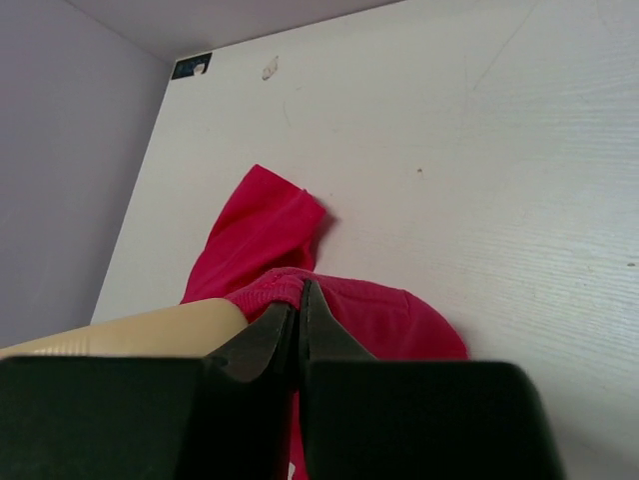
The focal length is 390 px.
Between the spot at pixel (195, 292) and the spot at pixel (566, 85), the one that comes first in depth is the spot at pixel (566, 85).
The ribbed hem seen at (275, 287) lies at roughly 14.1 centimeters from the camera.
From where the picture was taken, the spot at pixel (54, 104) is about 57.3 centimeters away.
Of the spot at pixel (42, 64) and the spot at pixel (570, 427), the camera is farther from the spot at pixel (42, 64).
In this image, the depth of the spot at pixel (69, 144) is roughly 59.6 centimeters.
